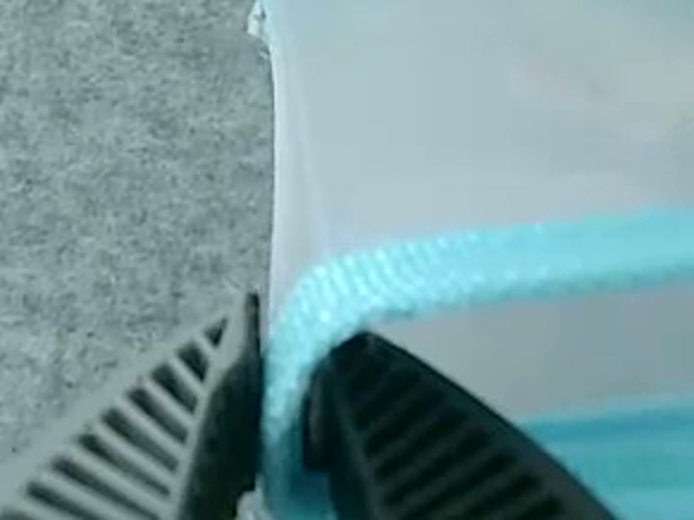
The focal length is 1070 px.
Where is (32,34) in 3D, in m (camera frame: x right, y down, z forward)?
(-0.082, -0.059, 0.283)

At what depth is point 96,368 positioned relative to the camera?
0.264 metres

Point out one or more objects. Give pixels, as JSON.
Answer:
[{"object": "pouch", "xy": [633, 211]}]

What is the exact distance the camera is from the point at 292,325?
0.379 ft

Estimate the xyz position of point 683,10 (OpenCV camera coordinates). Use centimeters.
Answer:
(8.9, -6.6, 27.9)

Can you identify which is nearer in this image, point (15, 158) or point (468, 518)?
point (468, 518)

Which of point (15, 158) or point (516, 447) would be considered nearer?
point (516, 447)

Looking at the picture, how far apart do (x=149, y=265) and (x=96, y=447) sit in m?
0.168

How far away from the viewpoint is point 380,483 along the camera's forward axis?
10.0cm

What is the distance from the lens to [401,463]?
0.102 metres

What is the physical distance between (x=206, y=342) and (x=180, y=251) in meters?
0.153

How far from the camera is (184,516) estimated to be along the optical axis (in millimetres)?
95

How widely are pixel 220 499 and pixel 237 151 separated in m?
0.179

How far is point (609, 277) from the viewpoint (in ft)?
0.376

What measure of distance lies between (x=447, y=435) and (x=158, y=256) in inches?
6.92

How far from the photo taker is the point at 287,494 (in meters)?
0.122

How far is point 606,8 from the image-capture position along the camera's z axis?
0.904ft
